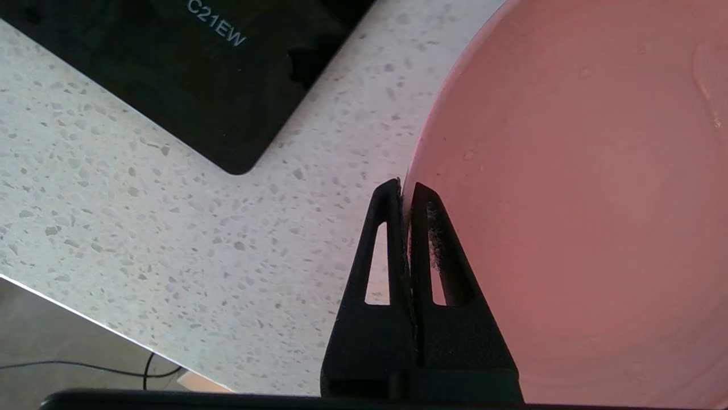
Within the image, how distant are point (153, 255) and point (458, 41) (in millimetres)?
160

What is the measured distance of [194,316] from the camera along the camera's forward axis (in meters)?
0.177

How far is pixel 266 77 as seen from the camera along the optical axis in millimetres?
145

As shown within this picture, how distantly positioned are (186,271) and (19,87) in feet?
0.308

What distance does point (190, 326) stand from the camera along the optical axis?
0.178 meters

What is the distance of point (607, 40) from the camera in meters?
0.142

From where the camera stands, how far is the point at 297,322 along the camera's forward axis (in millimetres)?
184

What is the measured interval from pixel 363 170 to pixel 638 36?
0.391 ft

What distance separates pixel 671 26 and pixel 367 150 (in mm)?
127

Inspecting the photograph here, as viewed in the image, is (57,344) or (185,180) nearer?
(185,180)

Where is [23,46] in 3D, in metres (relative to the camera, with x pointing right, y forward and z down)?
(-0.126, 0.136, -0.060)

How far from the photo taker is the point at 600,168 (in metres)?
0.164

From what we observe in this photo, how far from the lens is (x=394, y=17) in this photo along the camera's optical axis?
0.145m

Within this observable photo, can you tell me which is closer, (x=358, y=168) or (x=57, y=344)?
(x=358, y=168)

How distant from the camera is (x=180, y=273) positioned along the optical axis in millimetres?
169

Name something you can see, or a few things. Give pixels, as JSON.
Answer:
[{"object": "pink plate", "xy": [569, 199]}]

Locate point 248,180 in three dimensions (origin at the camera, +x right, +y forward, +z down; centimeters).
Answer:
(-5.1, 16.0, -1.3)
